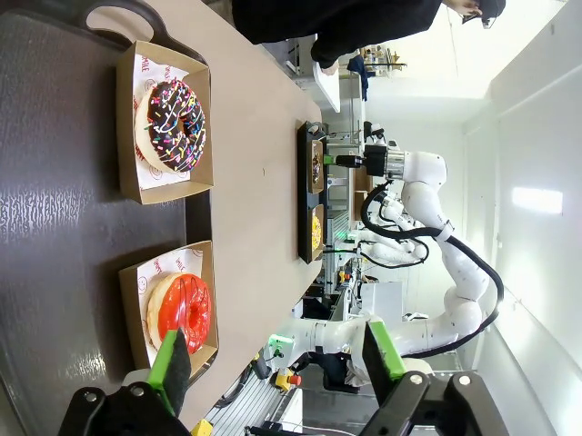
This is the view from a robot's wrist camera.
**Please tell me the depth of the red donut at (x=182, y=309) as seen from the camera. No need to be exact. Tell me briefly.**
Looking through the camera, the red donut at (x=182, y=309) is about 0.32 m away.

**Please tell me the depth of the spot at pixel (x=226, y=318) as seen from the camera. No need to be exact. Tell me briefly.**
Looking through the camera, the spot at pixel (x=226, y=318) is about 0.50 m away.

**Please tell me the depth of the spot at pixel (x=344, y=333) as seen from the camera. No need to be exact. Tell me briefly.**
Looking through the camera, the spot at pixel (x=344, y=333) is about 1.04 m away.

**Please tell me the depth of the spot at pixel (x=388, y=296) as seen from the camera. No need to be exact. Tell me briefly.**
Looking through the camera, the spot at pixel (x=388, y=296) is about 2.33 m away.

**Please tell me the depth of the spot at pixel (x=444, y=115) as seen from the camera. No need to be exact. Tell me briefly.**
Looking through the camera, the spot at pixel (x=444, y=115) is about 3.77 m away.

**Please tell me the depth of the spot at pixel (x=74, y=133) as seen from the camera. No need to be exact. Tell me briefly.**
Looking through the camera, the spot at pixel (x=74, y=133) is about 0.22 m away.

